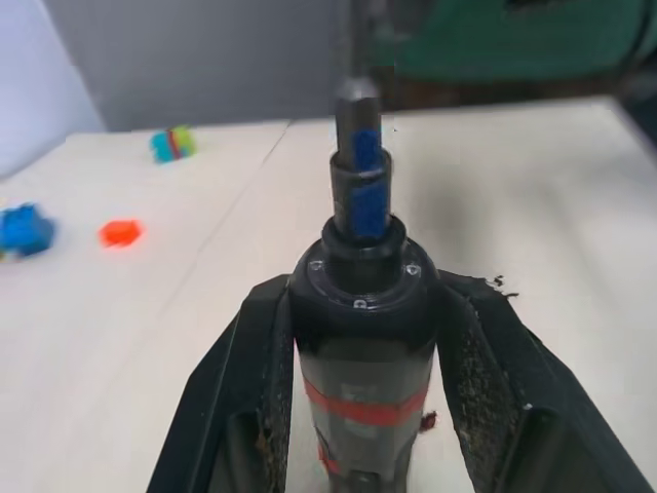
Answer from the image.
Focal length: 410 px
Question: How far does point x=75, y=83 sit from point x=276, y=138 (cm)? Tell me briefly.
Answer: The distance of point x=276, y=138 from point x=75, y=83 is about 45.2 centimeters.

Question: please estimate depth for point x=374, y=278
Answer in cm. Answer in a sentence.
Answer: From the viewpoint of this photo, point x=374, y=278 is 7.6 centimeters away.

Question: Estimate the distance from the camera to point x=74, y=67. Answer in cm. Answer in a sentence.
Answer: From where the picture was taken, point x=74, y=67 is about 72.1 centimeters away.

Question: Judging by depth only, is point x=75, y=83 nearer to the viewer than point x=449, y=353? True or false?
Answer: false

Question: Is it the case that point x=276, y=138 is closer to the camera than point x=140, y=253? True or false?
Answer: false

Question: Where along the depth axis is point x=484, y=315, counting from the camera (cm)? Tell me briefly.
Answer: The depth at point x=484, y=315 is 7.0 centimeters.

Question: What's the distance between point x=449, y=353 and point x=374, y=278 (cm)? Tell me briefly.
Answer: The straight-line distance between point x=449, y=353 and point x=374, y=278 is 2.3 centimeters.

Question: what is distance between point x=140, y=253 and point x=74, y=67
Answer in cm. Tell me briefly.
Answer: The distance separating point x=140, y=253 and point x=74, y=67 is roughly 55.5 centimeters.

